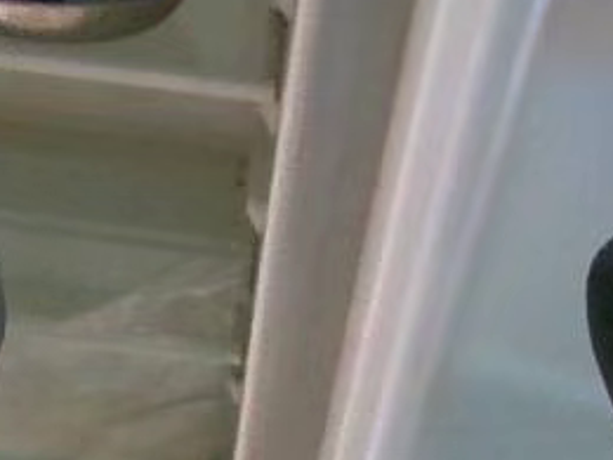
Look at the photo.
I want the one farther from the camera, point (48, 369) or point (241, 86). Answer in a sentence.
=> Point (48, 369) lies farther out.
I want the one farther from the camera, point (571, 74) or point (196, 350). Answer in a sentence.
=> Point (196, 350) lies farther out.
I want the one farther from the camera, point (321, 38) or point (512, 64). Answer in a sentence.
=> Point (321, 38) lies farther out.
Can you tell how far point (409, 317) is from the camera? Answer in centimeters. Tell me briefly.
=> Estimated at 27.5 cm.
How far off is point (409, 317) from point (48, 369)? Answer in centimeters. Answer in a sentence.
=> The distance is about 37.8 cm.
